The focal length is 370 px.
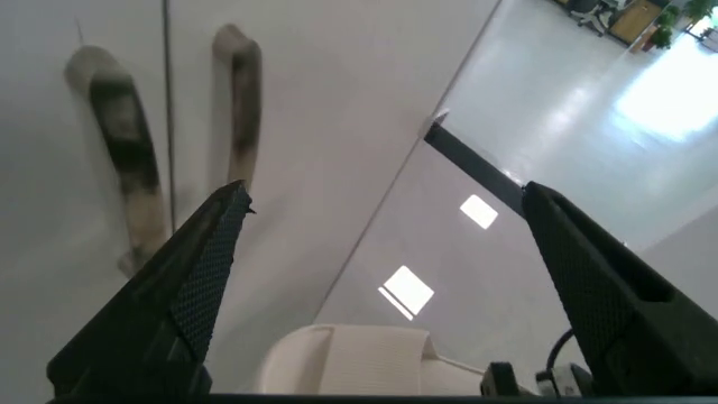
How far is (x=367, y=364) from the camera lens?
28.3 centimetres

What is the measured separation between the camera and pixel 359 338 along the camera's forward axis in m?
0.304

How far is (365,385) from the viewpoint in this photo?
269 millimetres

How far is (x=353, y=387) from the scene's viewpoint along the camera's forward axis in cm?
26.7
